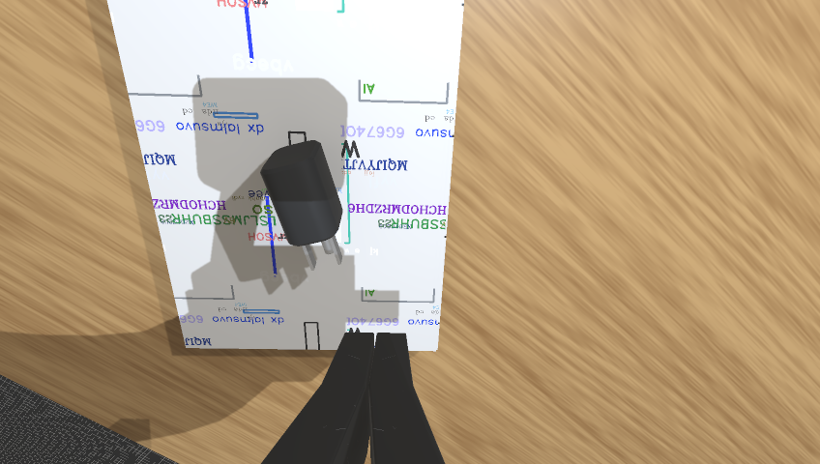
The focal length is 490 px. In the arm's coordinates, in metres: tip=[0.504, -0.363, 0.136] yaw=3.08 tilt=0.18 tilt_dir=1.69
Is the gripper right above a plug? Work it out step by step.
Plug: at (305, 197)
Where the gripper would land: (386, 192)
Gap right in the image ≈ -0.032 m
Gap up in the image ≈ 0.012 m
Image right, in the arm's axes = (cos(yaw), sin(yaw)) = (cos(3.08), sin(3.08)) = (-0.998, 0.062)
Image up, in the arm's axes = (-sin(yaw), cos(yaw)) = (-0.062, -0.998)
Move = gap right × image right + gap up × image up = -0.032 × (-0.998, 0.062) + 0.012 × (-0.062, -0.998) = (0.031, -0.014) m
Target = tip + move = (0.504, -0.363) + (0.031, -0.014) = (0.535, -0.377) m
Length of the move = √(0.031² + (-0.014)²) = 0.034 m
Lined up (within 0.02 m)? 0.034 ≥ 0.02, so no
